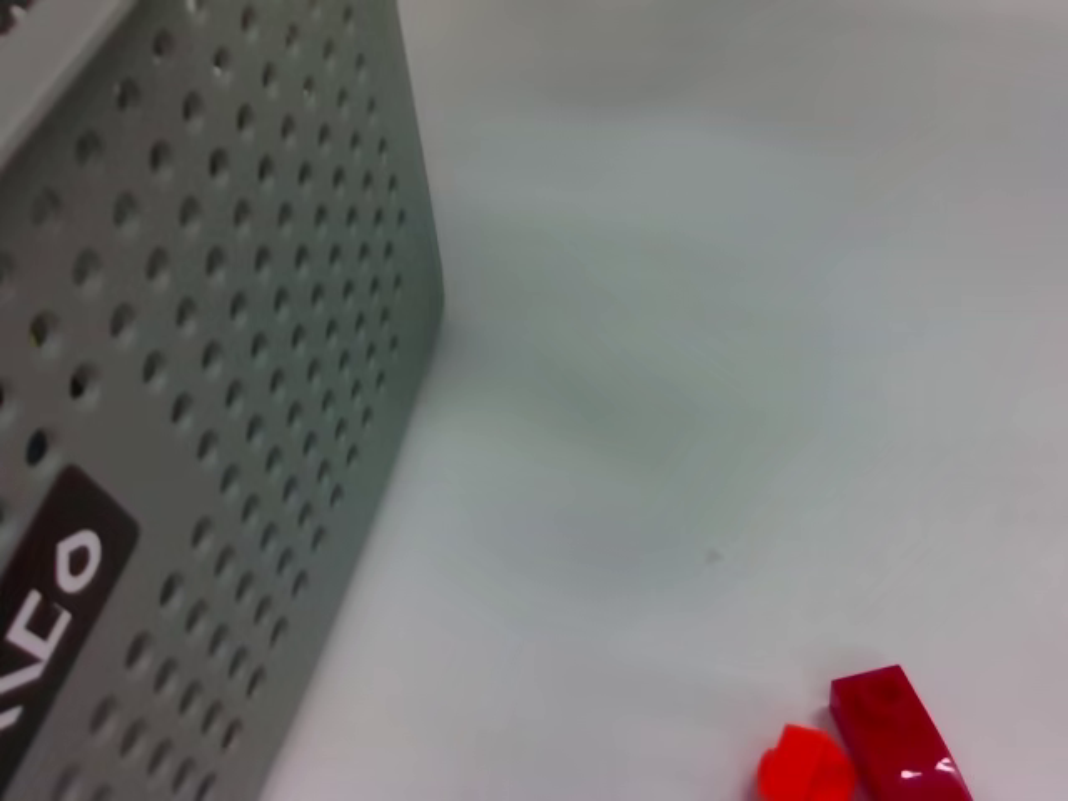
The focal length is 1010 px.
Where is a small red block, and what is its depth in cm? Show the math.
Position in the image: (805, 773)
Opposite edges: (760, 762), (850, 762)
Span in the image = 850 − 760 = 90 px
Physical span ≈ 1.8 cm
Depth = focal length × physical span ÷ span in the image = 1010 × 1.8 ÷ 90 = 20.2 cm
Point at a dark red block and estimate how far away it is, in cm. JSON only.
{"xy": [901, 735], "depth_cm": 20.1}
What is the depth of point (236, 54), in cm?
15.0
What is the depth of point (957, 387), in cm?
25.9
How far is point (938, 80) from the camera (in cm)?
32.6
